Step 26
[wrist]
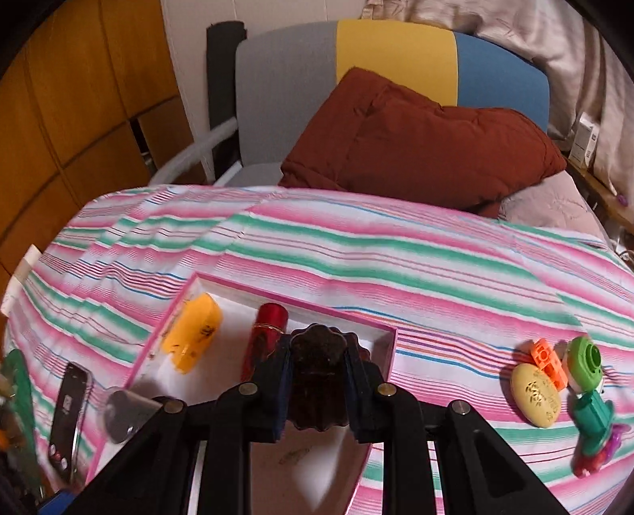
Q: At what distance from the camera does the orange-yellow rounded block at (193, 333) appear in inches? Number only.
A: 7
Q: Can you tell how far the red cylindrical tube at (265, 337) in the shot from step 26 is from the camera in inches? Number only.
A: 7
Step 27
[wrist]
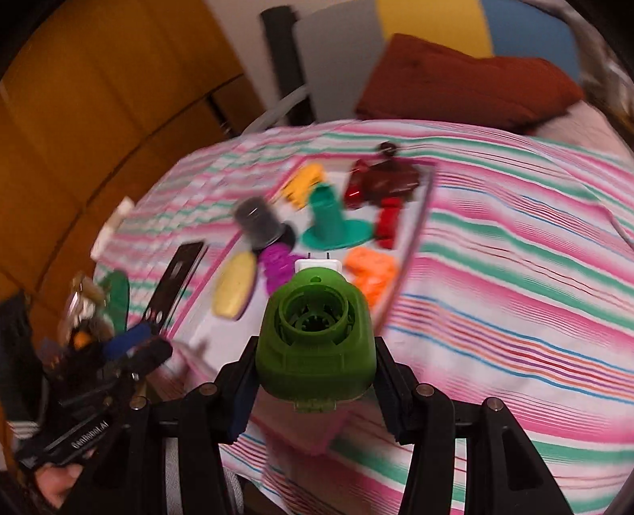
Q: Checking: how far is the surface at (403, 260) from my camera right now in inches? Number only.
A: 8
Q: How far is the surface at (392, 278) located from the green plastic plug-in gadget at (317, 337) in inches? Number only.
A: 5
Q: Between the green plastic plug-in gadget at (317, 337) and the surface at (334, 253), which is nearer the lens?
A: green plastic plug-in gadget at (317, 337)
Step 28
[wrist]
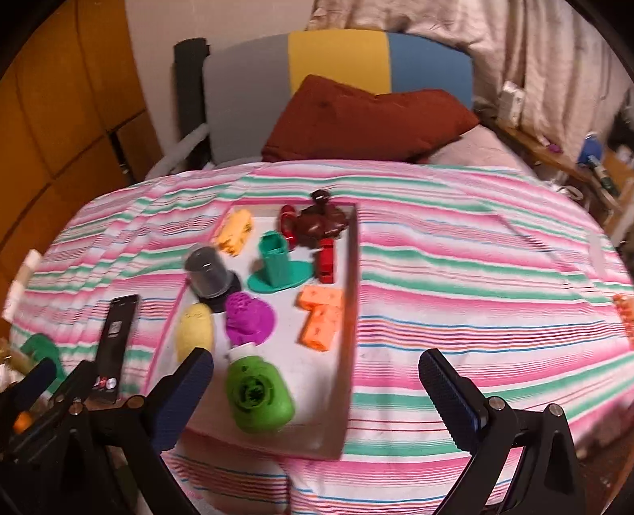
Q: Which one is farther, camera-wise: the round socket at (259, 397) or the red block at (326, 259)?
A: red block
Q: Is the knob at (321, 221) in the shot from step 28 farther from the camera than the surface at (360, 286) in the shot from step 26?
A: Yes
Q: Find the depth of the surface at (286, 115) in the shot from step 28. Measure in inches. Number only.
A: 21
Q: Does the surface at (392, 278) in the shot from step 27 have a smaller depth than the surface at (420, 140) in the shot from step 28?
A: Yes
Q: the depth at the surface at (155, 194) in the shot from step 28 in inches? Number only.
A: 18
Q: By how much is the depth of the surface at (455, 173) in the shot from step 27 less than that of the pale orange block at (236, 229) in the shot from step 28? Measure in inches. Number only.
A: 2
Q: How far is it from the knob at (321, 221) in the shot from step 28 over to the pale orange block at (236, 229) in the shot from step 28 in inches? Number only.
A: 4
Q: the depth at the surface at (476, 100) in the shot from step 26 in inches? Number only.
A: 21
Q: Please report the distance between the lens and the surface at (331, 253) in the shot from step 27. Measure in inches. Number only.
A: 10
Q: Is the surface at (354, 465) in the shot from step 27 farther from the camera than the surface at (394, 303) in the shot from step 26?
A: No
